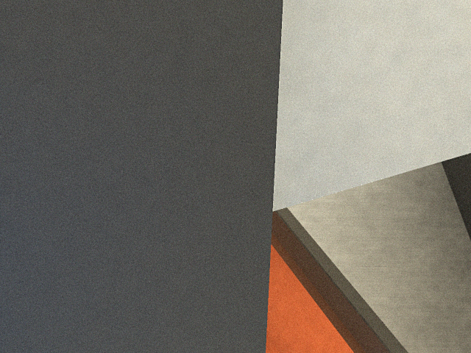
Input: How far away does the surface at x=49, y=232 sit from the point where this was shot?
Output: around 11.4 in
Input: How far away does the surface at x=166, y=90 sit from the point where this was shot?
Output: around 11.0 in
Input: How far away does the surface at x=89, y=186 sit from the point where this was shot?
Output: around 11.3 in
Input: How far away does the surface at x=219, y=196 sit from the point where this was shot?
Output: around 12.6 in
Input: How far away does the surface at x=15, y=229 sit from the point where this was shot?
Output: around 11.2 in
